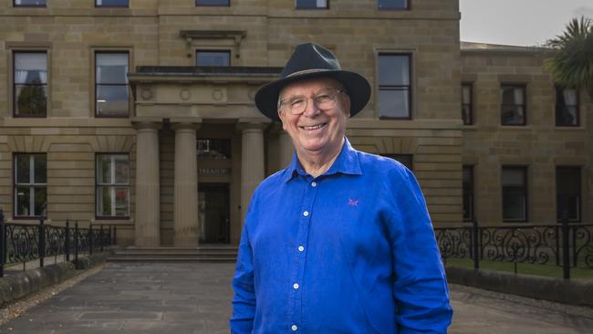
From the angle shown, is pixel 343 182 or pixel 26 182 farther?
pixel 26 182

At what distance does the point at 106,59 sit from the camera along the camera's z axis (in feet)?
99.0

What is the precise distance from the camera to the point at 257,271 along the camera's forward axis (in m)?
2.96

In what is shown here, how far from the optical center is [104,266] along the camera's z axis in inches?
835

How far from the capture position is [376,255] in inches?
107

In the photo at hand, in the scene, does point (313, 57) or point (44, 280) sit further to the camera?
point (44, 280)

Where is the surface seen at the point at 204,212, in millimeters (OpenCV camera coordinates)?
(-4064, 2002, 30453)

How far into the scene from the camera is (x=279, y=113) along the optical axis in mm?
3234

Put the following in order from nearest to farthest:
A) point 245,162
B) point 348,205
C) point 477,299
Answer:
1. point 348,205
2. point 477,299
3. point 245,162

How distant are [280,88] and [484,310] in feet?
26.8

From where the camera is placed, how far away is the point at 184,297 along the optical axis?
12.4 m

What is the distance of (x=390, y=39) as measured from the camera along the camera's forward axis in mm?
30812

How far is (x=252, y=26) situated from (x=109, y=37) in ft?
20.5

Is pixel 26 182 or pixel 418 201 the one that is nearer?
pixel 418 201

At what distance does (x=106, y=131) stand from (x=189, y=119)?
543 cm

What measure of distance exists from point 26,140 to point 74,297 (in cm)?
1931

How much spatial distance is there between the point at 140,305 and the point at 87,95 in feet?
67.1

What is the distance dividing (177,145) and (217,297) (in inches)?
575

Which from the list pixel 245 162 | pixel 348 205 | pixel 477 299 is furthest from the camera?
pixel 245 162

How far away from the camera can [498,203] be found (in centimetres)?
3294

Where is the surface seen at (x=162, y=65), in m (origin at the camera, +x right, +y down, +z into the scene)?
(-5.78, -4.40, 29.73)

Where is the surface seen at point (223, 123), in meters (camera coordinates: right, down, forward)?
(-2.95, -1.76, 27.91)

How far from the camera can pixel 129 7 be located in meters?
29.9
